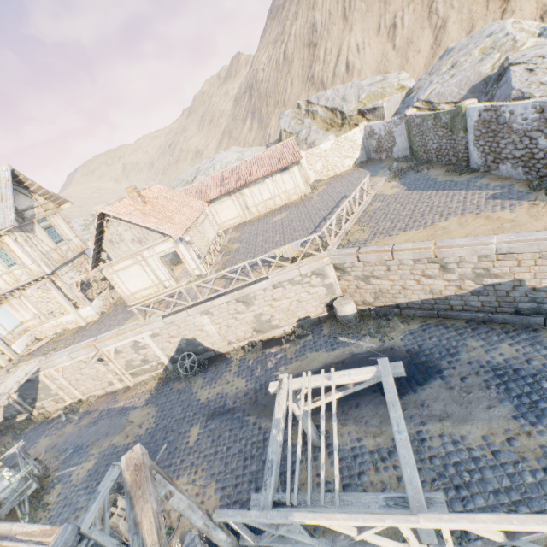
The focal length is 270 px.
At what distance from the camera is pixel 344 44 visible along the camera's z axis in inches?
1789

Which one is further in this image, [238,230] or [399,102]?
[399,102]

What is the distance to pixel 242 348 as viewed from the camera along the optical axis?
14.9 m

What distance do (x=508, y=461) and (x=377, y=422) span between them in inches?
127

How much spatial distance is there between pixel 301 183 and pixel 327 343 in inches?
603

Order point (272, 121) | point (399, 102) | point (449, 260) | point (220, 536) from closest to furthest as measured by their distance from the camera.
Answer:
1. point (220, 536)
2. point (449, 260)
3. point (399, 102)
4. point (272, 121)

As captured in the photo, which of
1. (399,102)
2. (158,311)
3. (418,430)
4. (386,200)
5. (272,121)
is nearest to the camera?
(418,430)

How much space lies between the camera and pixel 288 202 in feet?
79.0

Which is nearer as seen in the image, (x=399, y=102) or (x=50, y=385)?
(x=50, y=385)

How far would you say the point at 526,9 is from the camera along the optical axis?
28.5 metres

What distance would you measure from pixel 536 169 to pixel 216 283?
14.9 m

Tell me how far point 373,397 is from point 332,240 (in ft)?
22.5

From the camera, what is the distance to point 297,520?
12.5 feet

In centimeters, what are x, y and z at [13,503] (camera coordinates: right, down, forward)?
(-1068, 945, 1122)

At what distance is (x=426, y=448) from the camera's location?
25.4 ft

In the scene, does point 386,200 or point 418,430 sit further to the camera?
point 386,200

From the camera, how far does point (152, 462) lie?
3.78 meters

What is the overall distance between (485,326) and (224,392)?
436 inches

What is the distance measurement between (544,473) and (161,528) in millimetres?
8574

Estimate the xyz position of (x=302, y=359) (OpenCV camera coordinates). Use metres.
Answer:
(1.30, 3.91, 12.46)

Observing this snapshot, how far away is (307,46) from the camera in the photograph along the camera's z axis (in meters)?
53.2

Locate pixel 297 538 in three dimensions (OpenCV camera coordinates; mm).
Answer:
(361, 4078, 4203)

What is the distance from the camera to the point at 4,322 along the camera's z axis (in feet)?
58.3
